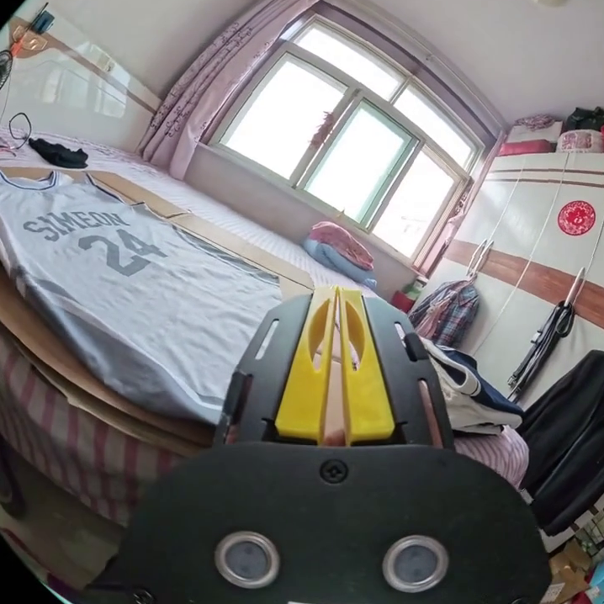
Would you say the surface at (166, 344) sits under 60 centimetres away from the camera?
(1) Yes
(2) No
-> 1
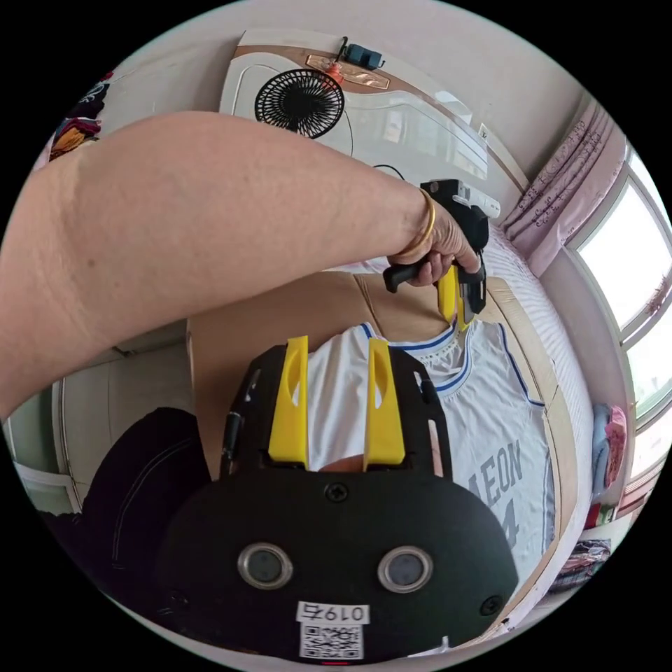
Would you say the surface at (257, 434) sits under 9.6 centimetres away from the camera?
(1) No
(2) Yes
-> 2
